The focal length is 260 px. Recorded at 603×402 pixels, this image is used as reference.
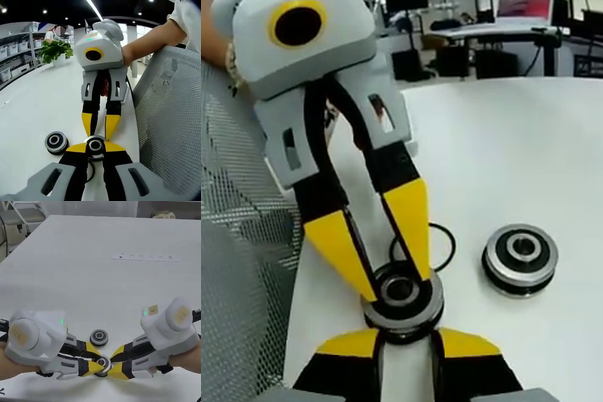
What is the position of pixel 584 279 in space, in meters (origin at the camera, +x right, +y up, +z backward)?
(0.109, -0.048, -0.125)

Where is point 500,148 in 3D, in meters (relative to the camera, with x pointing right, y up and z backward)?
(0.100, 0.052, -0.248)

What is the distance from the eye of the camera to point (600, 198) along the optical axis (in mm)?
171

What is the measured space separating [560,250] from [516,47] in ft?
6.435

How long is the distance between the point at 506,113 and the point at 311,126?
272 millimetres

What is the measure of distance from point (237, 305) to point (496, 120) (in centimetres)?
32.9

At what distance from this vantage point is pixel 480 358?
0.248 feet

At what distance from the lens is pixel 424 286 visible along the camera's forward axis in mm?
127

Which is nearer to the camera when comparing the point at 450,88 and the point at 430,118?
the point at 430,118

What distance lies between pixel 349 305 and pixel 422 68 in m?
3.308

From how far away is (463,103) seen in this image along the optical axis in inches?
14.30

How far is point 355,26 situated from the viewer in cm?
10.8

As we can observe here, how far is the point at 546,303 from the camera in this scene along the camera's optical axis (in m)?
0.121

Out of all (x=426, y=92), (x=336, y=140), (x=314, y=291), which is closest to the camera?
(x=314, y=291)

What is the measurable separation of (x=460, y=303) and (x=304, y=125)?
12.9 cm

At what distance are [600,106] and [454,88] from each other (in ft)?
0.849

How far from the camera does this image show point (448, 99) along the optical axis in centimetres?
38.4

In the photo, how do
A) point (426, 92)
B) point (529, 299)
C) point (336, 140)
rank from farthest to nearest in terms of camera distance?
point (426, 92)
point (336, 140)
point (529, 299)

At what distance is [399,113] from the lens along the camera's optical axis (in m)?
0.134

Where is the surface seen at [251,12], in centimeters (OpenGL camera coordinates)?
(-6.9, 8.4, -8.1)

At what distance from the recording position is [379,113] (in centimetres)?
14.1

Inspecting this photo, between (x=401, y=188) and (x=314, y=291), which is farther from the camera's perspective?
(x=314, y=291)

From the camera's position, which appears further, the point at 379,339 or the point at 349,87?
the point at 349,87
